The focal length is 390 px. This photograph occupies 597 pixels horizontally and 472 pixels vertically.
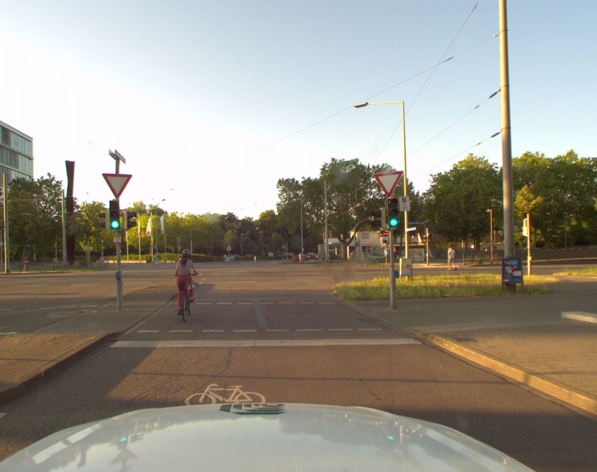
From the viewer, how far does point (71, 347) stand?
18.9 feet

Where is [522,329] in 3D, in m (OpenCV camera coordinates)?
(3.99, 1.70, 7.73)

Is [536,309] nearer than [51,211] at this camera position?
Yes

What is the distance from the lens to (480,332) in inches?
296

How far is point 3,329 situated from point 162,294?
6.28 metres

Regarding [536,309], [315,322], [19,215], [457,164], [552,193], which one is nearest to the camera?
[315,322]

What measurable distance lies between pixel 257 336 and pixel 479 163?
7339 cm

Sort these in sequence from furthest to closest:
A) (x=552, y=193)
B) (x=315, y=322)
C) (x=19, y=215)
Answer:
(x=552, y=193) → (x=19, y=215) → (x=315, y=322)

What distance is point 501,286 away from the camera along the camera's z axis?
1557 centimetres

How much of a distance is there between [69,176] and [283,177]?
1460 inches

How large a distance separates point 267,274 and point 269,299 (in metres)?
13.3

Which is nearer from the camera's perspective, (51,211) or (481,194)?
(481,194)

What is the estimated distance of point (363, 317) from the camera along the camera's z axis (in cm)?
1047

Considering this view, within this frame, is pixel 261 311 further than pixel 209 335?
Yes

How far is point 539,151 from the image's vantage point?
72.4m

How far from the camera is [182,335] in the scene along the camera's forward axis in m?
7.56

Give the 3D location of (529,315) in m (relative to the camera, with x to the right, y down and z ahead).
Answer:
(5.09, 1.78, 9.55)

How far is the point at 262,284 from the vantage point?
20074 millimetres

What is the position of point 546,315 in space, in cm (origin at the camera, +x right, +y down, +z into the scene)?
(534, 176, 941)

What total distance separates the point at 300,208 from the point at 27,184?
163 feet

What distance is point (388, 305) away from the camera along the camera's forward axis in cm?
1219

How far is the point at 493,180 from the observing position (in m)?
64.7

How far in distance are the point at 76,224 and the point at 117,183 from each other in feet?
166
